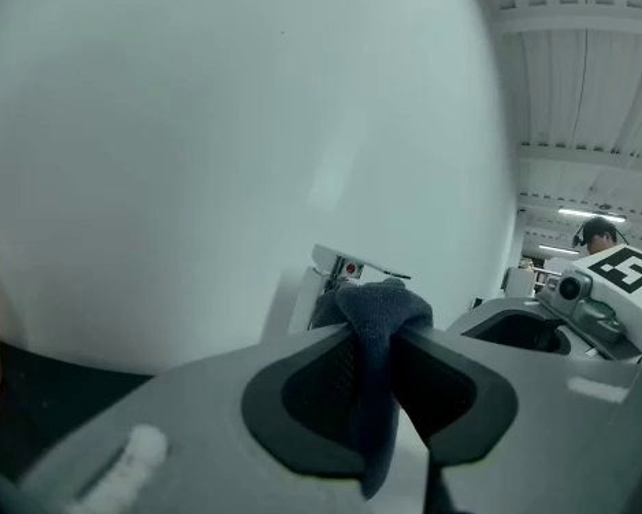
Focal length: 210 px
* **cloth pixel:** (374,307)
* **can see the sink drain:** False.
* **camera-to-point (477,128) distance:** 55.8cm.
